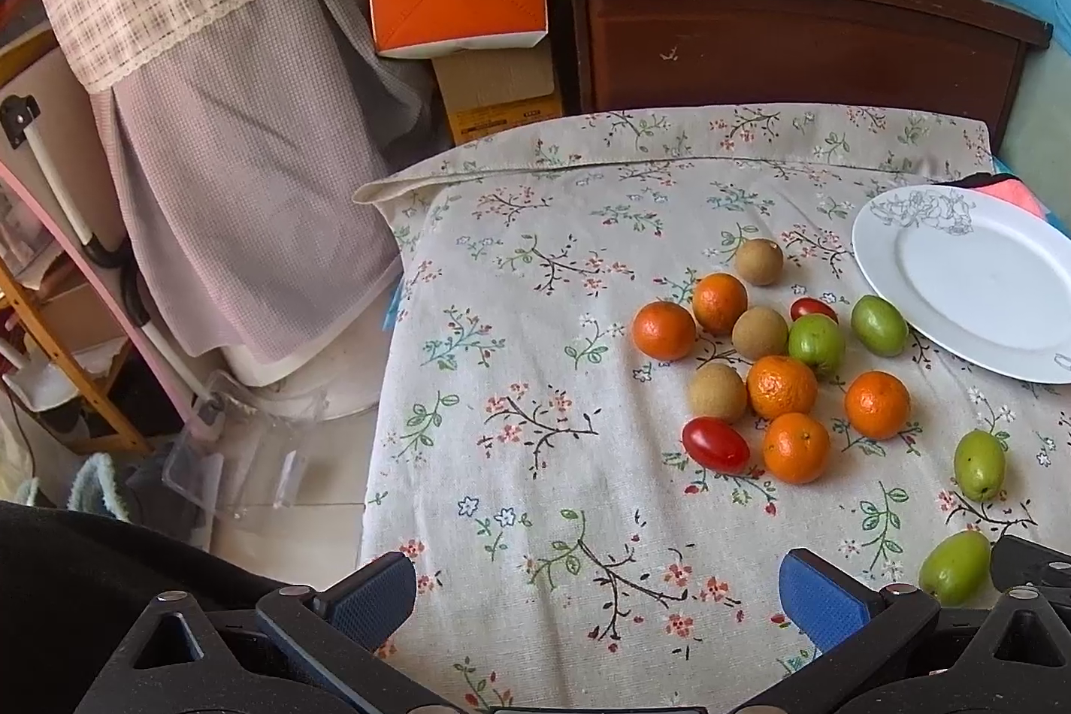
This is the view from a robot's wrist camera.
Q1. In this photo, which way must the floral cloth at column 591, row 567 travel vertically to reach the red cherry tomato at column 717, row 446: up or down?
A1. up

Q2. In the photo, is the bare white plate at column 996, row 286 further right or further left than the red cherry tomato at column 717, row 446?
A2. right

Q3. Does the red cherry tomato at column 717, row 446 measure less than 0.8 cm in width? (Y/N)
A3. N

